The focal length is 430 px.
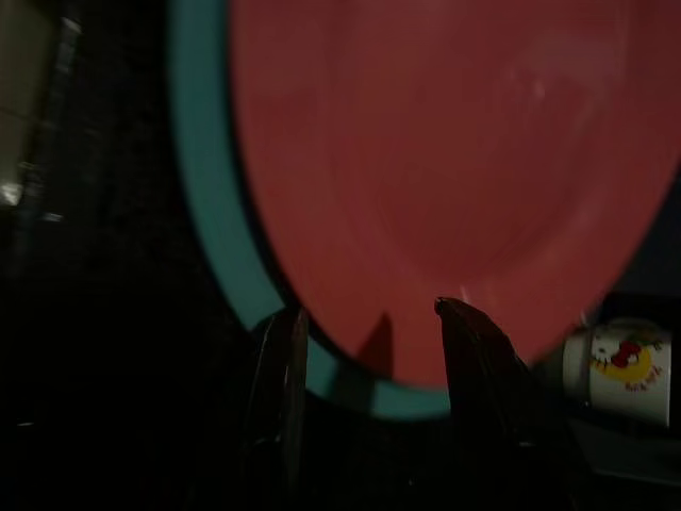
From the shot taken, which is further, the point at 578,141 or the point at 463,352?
the point at 578,141

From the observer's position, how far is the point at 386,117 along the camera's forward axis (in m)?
0.11

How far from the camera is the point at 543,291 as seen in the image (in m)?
0.17

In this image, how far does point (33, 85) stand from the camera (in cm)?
9.3

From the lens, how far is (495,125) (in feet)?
0.47

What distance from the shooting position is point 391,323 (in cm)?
13.2

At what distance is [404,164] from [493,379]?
0.07 m

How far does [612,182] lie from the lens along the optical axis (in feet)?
0.60

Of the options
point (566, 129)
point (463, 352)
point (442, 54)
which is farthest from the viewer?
point (566, 129)

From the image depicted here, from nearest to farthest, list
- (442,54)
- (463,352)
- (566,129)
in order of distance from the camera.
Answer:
(463,352), (442,54), (566,129)

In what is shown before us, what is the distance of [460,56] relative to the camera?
4.99 inches

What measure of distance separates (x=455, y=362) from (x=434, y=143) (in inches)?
2.57

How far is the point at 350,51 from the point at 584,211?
13.0cm

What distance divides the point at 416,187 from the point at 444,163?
14mm

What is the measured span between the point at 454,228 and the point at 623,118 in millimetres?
99

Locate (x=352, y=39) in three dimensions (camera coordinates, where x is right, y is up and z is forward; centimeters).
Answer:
(0.2, 4.9, 10.3)

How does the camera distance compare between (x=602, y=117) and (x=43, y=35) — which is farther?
(x=602, y=117)

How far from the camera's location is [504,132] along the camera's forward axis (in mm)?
146

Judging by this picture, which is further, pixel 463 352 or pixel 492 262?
pixel 492 262

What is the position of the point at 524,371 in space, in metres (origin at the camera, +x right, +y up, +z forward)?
(0.032, -0.023, 0.076)

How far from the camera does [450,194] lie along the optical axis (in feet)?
0.45

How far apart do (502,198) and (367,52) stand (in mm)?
76

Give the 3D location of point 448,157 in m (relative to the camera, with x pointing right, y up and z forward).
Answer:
(0.033, 0.027, 0.133)
